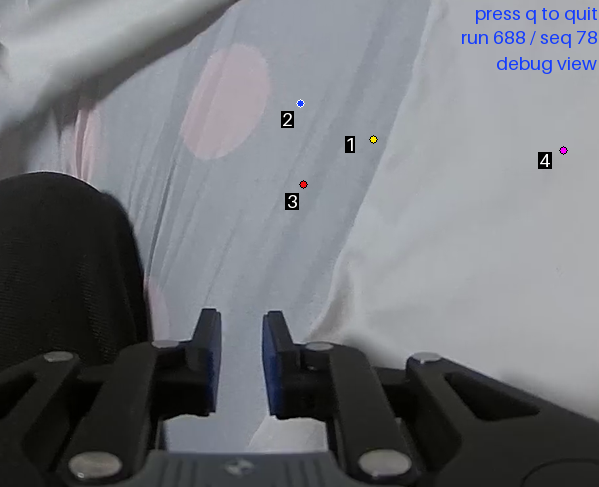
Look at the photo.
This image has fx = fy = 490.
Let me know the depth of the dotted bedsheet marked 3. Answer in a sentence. I'd estimate 8.7 inches.
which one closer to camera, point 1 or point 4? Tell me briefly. Point 4, I think.
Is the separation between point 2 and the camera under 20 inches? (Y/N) Y.
